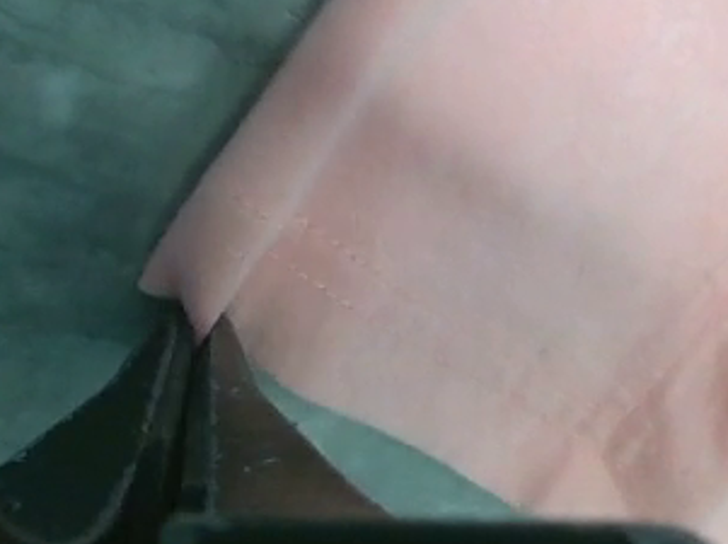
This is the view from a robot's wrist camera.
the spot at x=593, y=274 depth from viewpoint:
18.1 cm
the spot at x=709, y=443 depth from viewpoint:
21.5 cm
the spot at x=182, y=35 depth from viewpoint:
12.7 cm
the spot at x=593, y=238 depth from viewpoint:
17.6 cm
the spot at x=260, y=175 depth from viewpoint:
14.0 cm
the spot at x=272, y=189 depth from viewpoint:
14.1 cm
